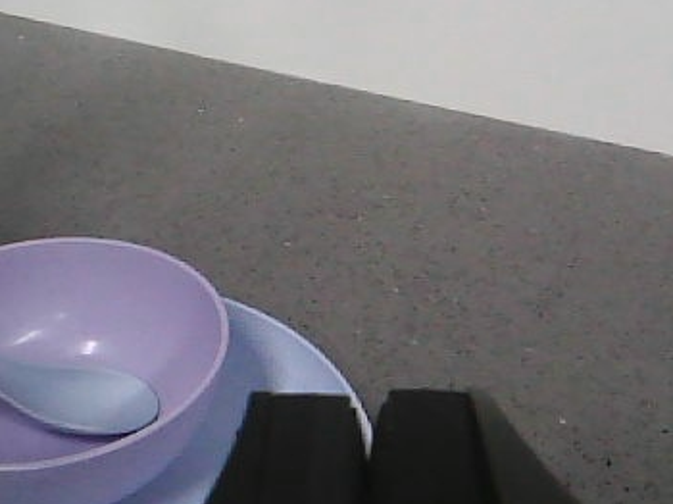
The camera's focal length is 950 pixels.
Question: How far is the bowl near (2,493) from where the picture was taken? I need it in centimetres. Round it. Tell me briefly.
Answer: Around 32 cm.

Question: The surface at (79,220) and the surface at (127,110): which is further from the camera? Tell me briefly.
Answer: I'd go with the surface at (127,110).

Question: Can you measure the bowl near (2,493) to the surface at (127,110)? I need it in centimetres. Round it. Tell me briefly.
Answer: approx 38 cm

